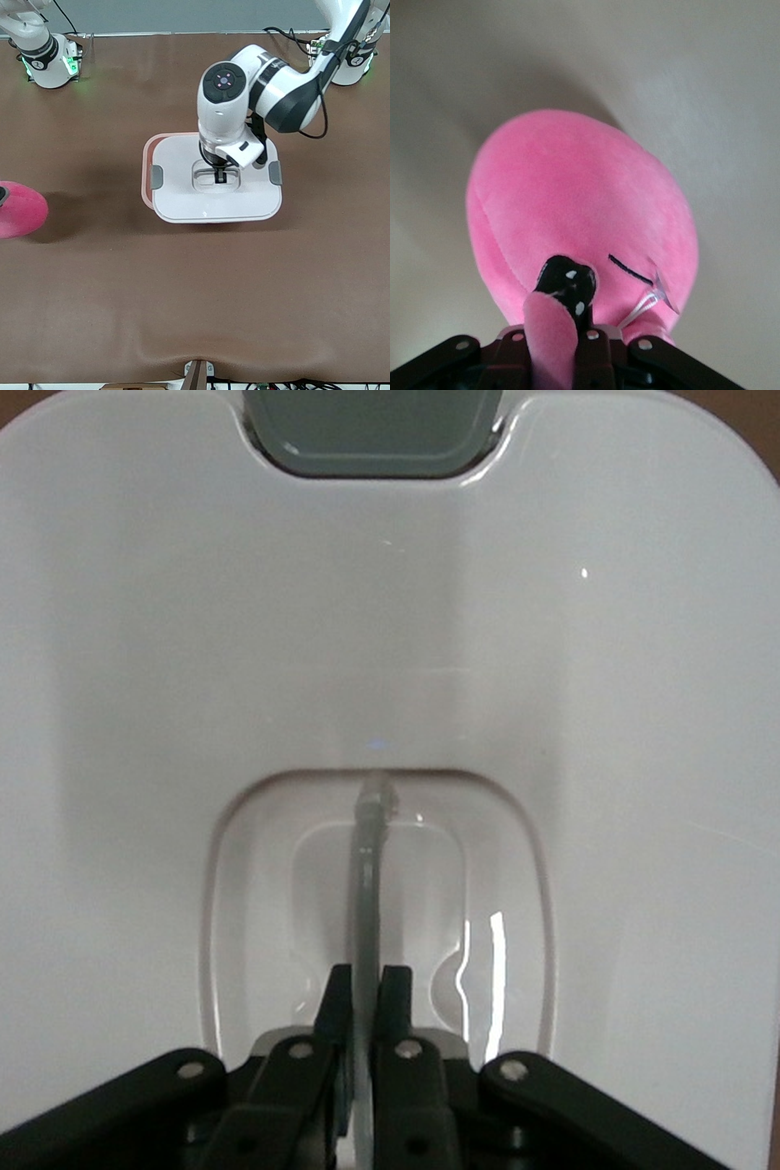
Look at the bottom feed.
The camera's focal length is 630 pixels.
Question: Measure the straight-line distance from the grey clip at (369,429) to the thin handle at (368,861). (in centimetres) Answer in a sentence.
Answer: Measured in 3D, the distance from the grey clip at (369,429) to the thin handle at (368,861) is 10.9 centimetres.

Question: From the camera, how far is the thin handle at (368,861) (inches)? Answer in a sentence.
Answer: The depth of the thin handle at (368,861) is 6.6 inches.

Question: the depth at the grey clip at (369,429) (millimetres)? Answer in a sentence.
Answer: The distance between the lens and the grey clip at (369,429) is 156 millimetres.

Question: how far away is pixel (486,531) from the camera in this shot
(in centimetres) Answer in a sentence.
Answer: Pixel (486,531) has a depth from the camera of 15.9 centimetres.

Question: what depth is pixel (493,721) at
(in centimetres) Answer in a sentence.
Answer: Pixel (493,721) has a depth from the camera of 16.8 centimetres.

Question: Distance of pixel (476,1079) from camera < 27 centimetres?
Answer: Yep.

